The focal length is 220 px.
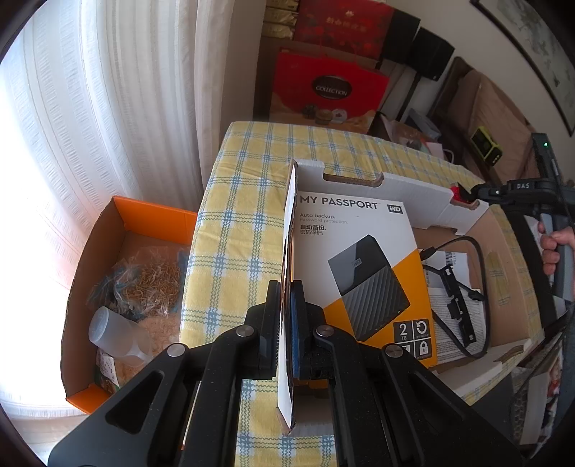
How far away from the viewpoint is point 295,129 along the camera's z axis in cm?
30.1

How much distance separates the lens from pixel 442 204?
0.192 meters

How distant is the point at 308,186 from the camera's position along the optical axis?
0.177m

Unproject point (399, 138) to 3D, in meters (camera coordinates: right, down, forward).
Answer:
(0.414, -0.342, 0.679)

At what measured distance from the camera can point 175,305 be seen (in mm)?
268

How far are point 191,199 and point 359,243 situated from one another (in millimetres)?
390

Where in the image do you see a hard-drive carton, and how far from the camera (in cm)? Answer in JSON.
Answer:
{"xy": [356, 259], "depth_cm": 14.5}

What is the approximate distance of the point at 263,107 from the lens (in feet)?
1.970

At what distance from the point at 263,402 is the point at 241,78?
19.92 inches

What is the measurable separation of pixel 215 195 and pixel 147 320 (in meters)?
0.202

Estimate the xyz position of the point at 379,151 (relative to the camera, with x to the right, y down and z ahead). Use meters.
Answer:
(0.146, -0.125, 0.307)

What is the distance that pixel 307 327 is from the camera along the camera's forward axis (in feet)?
0.268

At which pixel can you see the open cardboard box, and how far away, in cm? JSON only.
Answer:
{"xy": [377, 181], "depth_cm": 17.9}

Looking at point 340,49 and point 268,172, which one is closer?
point 268,172

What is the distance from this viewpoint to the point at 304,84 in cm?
50.5

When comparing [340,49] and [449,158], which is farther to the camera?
[449,158]

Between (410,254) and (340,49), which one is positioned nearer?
(410,254)

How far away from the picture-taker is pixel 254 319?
0.292 feet

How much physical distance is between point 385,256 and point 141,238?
346 millimetres

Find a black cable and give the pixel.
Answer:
[481, 254]
